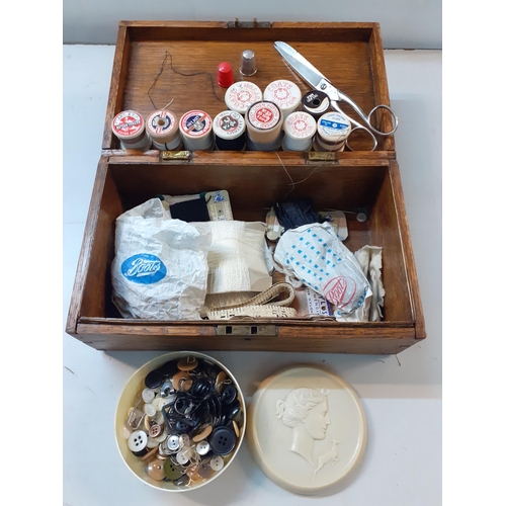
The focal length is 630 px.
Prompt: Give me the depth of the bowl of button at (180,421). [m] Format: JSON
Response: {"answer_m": 0.490}

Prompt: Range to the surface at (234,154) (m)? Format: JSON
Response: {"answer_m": 0.544}

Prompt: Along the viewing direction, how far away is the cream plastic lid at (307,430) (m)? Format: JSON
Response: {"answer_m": 0.517}

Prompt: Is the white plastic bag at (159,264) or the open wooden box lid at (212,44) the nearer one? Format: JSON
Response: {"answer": "white plastic bag"}

